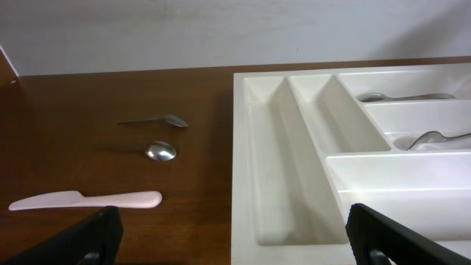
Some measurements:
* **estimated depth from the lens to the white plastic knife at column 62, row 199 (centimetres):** 27.9
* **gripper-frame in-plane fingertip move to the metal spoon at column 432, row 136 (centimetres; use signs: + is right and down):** (28.2, 8.2)
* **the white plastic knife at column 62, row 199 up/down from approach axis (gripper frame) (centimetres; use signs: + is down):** 12.1
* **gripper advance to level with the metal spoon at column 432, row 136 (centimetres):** 23.3
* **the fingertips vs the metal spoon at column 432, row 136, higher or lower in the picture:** lower
